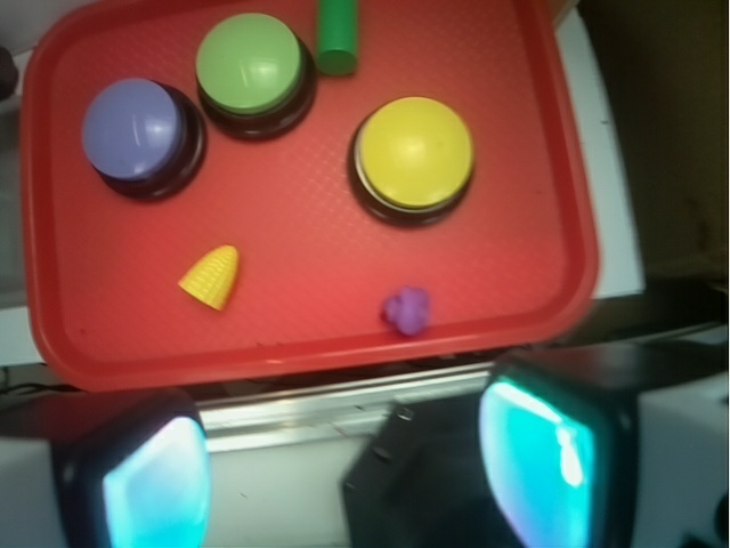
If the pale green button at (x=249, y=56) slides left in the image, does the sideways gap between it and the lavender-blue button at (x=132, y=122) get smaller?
Yes.
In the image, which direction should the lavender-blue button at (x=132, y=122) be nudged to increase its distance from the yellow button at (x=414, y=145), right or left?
Left.
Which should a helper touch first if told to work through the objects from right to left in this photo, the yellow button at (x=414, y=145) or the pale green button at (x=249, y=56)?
The yellow button.
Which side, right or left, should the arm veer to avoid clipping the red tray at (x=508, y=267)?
Left.
